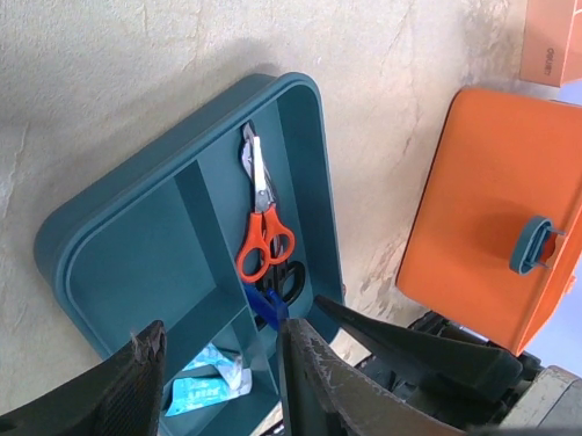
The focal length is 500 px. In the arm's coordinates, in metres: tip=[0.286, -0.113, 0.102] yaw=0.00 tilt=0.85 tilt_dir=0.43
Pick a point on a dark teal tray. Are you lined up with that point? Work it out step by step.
Dark teal tray: at (139, 241)
Spot straight below the gripper: (72, 227)
Error right in the image ≈ 0.031 m
Error up in the image ≈ -0.018 m
Image right, in the arm's axes = (cos(yaw), sin(yaw)) = (cos(0.00), sin(0.00)) = (1.000, 0.000)
Image up, in the arm's axes = (-sin(yaw), cos(yaw)) = (0.000, 1.000)
Move = error right * image right + error up * image up = 0.031 * (1.000, 0.000) + (-0.018) * (0.000, 1.000) = (0.031, -0.018) m
Target = tip + move = (0.286, -0.113) + (0.031, -0.018) = (0.317, -0.131) m
Length of the move = sqrt(0.031^2 + (-0.018)^2) = 0.036 m
Lined up (within 0.02 m)? 0.036 >= 0.02, so no
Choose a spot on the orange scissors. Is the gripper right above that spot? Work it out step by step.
Orange scissors: at (269, 240)
Spot straight below the gripper: (72, 227)
Error right in the image ≈ 0.114 m
Error up in the image ≈ -0.047 m
Image right, in the arm's axes = (cos(yaw), sin(yaw)) = (cos(0.00), sin(0.00)) = (1.000, 0.000)
Image up, in the arm's axes = (-sin(yaw), cos(yaw)) = (0.000, 1.000)
Move = error right * image right + error up * image up = 0.114 * (1.000, 0.000) + (-0.047) * (0.000, 1.000) = (0.114, -0.047) m
Target = tip + move = (0.286, -0.113) + (0.114, -0.047) = (0.400, -0.160) m
Length of the move = sqrt(0.114^2 + (-0.047)^2) = 0.123 m
Lined up (within 0.02 m)? 0.123 >= 0.02, so no
